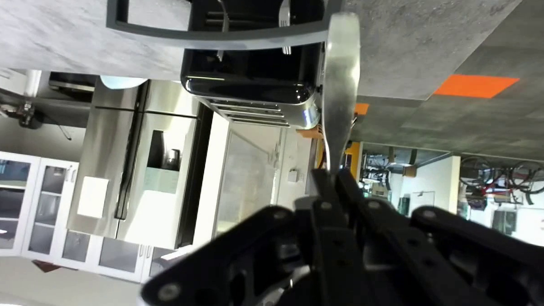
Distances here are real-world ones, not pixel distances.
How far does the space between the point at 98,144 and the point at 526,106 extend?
4.035 m

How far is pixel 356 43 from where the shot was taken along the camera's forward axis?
0.153 m

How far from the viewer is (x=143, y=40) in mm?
305

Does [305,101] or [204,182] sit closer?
[305,101]

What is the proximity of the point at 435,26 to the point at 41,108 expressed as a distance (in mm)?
3545

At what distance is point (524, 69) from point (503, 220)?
4.134 meters

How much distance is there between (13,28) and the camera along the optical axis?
0.885 metres

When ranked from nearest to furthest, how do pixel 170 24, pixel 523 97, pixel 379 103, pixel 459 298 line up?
pixel 459 298
pixel 170 24
pixel 523 97
pixel 379 103

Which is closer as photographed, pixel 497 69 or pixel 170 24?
pixel 170 24

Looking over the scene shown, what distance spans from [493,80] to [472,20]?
288.1 centimetres

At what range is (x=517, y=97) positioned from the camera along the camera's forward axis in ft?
10.516

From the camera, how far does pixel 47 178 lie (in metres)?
3.071

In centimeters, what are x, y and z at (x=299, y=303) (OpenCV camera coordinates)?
(0.7, 3.8, 8.3)

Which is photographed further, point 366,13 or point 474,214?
point 474,214

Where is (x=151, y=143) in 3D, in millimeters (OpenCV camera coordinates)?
(-904, -72, 2487)

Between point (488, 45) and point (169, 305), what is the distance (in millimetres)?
2879

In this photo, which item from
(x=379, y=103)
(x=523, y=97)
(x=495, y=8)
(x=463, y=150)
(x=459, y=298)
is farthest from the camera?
(x=463, y=150)

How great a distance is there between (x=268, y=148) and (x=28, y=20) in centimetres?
316.9

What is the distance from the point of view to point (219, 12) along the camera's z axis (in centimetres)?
58.0

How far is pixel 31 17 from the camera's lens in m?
0.801

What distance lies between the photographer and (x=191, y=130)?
96.00 inches

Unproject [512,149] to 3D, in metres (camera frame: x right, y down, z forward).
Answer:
(3.743, -0.056, 5.209)

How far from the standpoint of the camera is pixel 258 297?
0.111 metres
